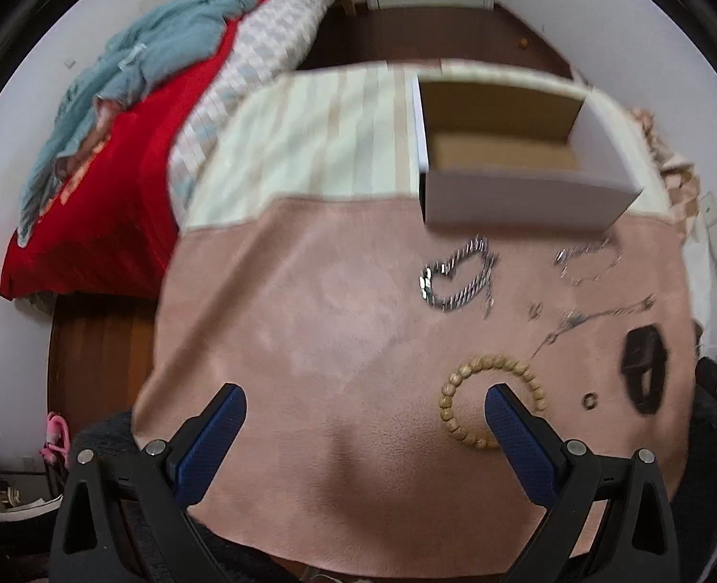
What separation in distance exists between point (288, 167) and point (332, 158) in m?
0.05

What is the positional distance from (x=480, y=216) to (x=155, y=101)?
1.913 ft

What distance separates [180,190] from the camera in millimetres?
308

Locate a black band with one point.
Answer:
(644,375)

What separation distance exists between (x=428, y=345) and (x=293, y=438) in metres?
0.12

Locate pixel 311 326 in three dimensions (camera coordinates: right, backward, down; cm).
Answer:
(-3.6, -22.3, 2.7)

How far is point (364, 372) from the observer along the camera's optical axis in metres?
0.20

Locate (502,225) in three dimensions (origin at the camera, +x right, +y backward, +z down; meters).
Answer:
(0.115, -0.210, -0.054)

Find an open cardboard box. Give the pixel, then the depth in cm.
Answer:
[528,187], 15.8 cm

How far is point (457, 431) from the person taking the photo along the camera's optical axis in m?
0.18

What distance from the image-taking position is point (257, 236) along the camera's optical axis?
0.789 ft

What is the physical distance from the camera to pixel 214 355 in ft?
0.76

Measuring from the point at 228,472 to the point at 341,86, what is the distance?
449 millimetres

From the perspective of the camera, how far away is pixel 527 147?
23.6 cm

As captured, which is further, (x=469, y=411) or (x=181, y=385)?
(x=181, y=385)

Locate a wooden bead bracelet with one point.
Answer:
(449, 390)

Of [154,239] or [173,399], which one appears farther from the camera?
[154,239]

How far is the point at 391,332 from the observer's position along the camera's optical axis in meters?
0.21

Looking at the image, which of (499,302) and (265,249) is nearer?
(499,302)

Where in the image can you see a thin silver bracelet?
(587, 263)

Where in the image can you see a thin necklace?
(594, 318)

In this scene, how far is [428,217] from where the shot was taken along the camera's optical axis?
212 millimetres

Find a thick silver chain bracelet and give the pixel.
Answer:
(457, 282)
